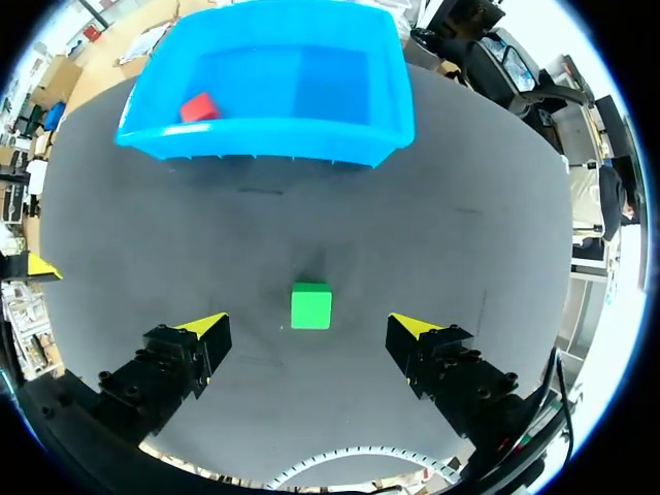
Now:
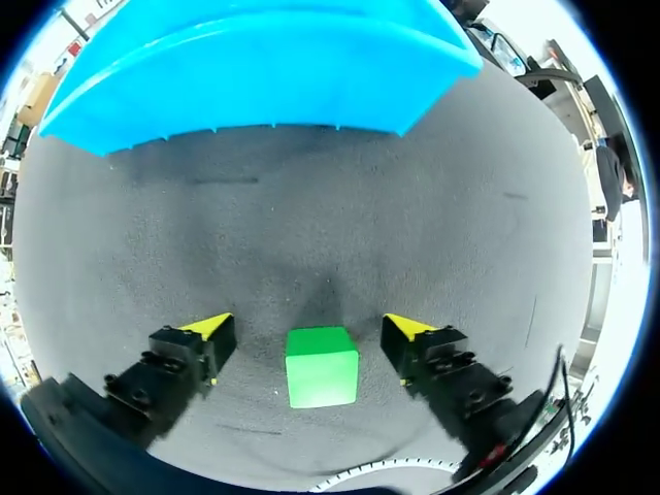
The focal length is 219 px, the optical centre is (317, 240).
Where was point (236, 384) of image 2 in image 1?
[256, 325]
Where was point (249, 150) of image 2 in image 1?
[278, 171]
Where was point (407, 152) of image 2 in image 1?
[382, 178]
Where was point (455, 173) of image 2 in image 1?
[417, 193]
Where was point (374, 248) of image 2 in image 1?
[352, 239]
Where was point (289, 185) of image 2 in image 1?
[302, 197]
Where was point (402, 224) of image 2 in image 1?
[372, 226]
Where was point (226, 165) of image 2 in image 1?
[262, 180]
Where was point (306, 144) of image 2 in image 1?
[315, 171]
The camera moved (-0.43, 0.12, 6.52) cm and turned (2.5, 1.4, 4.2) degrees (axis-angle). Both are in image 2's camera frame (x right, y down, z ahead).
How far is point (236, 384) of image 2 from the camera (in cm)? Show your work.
Match in image 1: (256, 325)
Lens distortion: too large to triangulate
Estimated depth ≈ 9.4 cm
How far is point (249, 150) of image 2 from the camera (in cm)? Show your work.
Match in image 1: (278, 171)
Lens distortion: too large to triangulate
Estimated depth ≈ 9.8 cm
